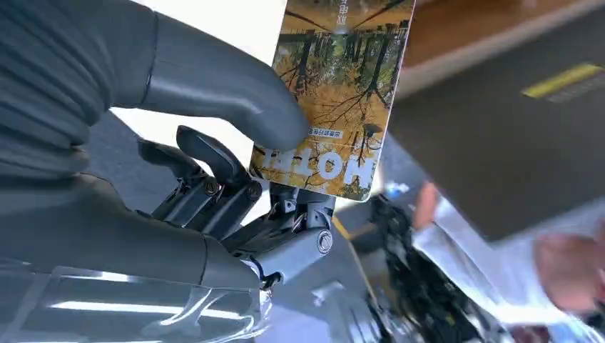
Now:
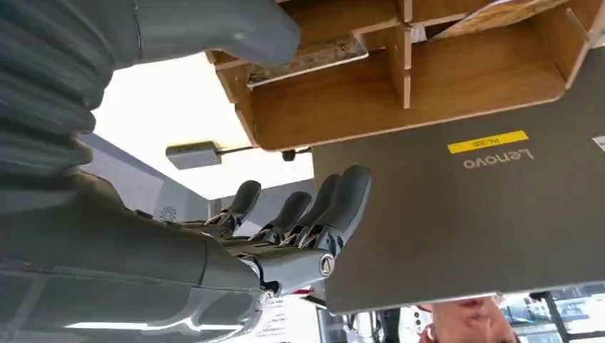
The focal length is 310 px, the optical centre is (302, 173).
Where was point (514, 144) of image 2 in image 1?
[591, 77]
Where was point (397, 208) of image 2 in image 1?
[507, 146]
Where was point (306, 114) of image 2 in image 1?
[432, 39]
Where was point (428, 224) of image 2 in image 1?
[549, 148]
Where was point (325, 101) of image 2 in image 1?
[443, 27]
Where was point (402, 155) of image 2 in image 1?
[484, 110]
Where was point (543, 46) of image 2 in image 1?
out of view
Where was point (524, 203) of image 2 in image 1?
out of view
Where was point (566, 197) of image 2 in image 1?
out of view
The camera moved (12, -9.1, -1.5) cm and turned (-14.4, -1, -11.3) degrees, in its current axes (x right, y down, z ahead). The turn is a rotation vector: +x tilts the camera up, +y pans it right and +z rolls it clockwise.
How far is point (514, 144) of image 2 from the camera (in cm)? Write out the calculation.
Same point in image 1: (591, 77)
Lens distortion: small
Corrected for the turn = (591, 77) rotated by (14.4, 1, 11.3) degrees = (652, 50)
Shift in x = 652 - 514 = 138 px
Pixels from centre = 652 - 302 = 350 px
Depth = (focal length * move right - pixels from centre * move ahead) / shift = (310 * 12 - 350 * (-1.5)) / 138 = (3720 - (-525)) / 138 = 4245 / 138 = 30.8 cm
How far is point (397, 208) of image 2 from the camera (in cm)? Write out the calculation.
Same point in image 1: (507, 146)
Lens distortion: small
Corrected for the turn = (507, 146) rotated by (14.4, 1, 11.3) degrees = (532, 108)
Shift in x = 532 - 397 = 135 px
Pixels from centre = 532 - 302 = 230 px
Depth = (focal length * move right - pixels from centre * move ahead) / shift = (310 * 12 - 230 * (-1.5)) / 135 = (3720 - (-345)) / 135 = 4065 / 135 = 30.1 cm
